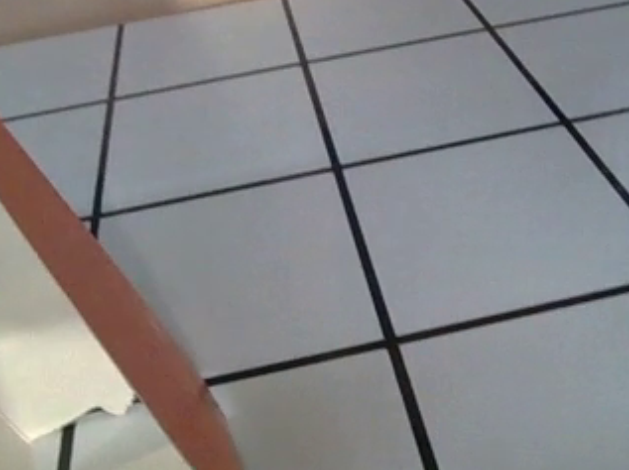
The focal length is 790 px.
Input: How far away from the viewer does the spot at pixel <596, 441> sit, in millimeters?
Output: around 209 mm
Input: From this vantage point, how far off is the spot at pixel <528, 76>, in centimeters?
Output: around 36.3 cm
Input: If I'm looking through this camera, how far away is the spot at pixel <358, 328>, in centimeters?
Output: around 25.4 cm
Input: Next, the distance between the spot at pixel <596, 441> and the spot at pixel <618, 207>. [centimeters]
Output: around 10.3 cm
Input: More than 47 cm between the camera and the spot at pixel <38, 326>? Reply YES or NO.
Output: NO
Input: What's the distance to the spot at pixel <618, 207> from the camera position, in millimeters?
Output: around 280 mm
